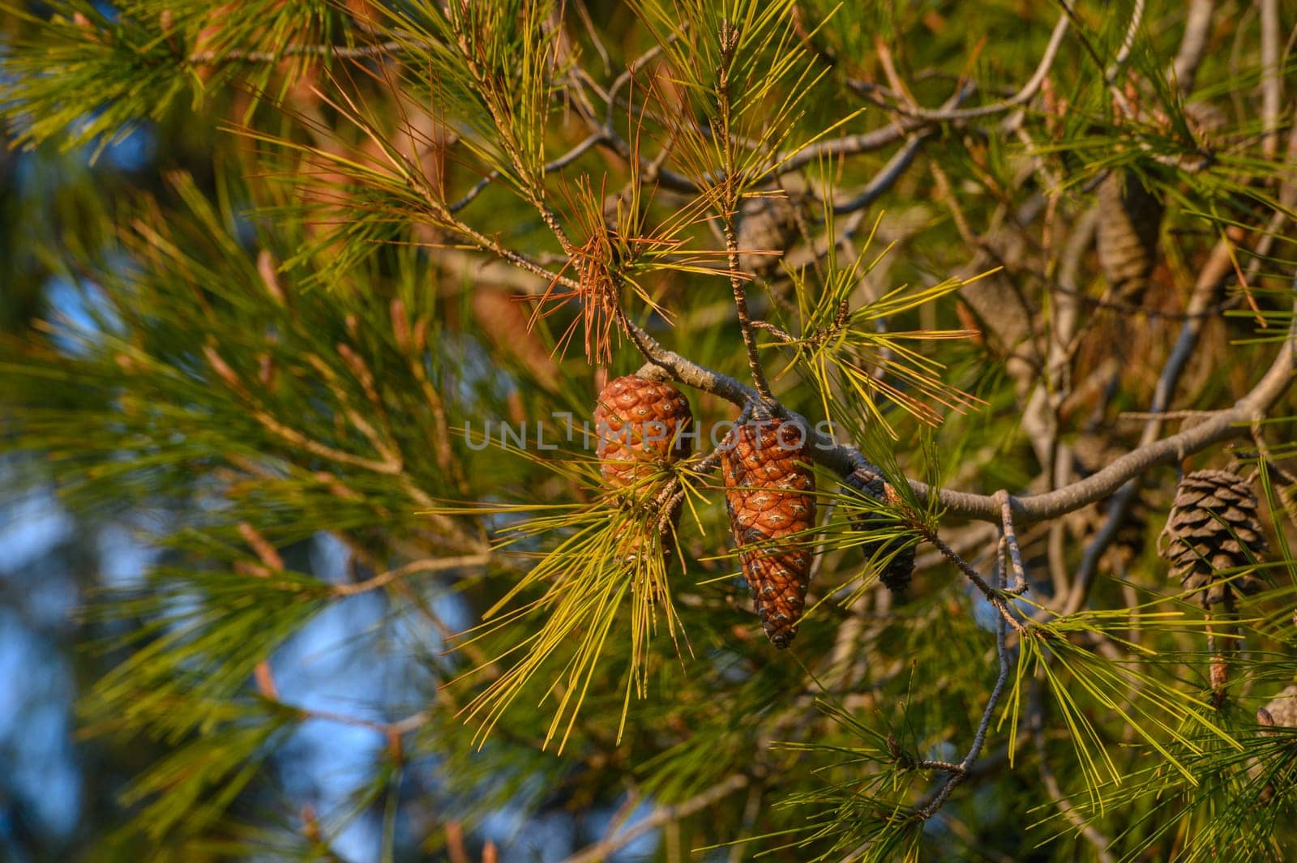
- farther from camera (the hanging pine cone at column 771, row 519 vs the bare twig at column 295, row 52): The bare twig
- the hanging pine cone at column 771, row 519 long side: 0.082 m
- the dark gray pine cone at column 1213, row 536 span across: 0.041 m
